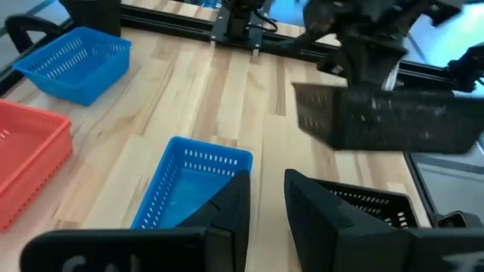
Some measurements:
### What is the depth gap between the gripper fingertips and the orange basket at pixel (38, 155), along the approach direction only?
Around 16.2 cm.

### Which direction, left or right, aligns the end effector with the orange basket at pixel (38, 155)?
Left.

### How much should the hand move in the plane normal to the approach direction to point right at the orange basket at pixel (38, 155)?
25.1 cm to the left; 5.9 cm down.

